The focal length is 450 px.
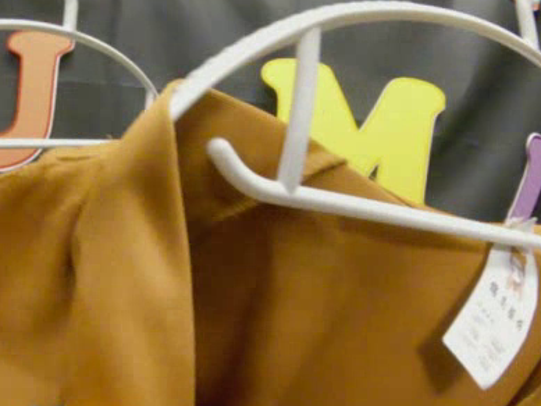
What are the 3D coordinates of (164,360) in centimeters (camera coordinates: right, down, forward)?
(-2.9, 5.5, 12.8)

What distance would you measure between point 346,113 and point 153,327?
0.639m

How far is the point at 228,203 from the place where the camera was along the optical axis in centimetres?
16.5

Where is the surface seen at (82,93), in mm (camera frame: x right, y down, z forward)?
(-300, -212, 675)

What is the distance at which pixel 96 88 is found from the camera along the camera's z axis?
0.680 meters

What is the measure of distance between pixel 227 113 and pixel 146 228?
2.08 inches

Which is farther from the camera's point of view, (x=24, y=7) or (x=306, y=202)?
(x=24, y=7)

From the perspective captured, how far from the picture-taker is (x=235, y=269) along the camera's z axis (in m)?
0.176

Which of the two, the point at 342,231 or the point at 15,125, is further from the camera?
the point at 15,125

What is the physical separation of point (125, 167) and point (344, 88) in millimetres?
659

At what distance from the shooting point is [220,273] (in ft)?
0.574

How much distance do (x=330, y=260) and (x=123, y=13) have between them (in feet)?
2.224

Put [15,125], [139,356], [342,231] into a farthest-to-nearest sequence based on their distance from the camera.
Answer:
[15,125]
[342,231]
[139,356]

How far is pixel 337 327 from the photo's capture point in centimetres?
17.7

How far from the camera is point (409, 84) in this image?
735 millimetres

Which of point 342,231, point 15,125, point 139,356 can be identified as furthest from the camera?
point 15,125

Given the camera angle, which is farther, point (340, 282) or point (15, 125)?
point (15, 125)

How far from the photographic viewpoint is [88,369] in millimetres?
125

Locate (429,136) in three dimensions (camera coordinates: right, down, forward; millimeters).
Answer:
(288, -123, 736)

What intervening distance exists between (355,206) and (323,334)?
0.063 m

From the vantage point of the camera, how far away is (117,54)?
0.311m

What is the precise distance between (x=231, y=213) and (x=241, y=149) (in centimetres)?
3.0

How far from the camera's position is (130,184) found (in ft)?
0.427
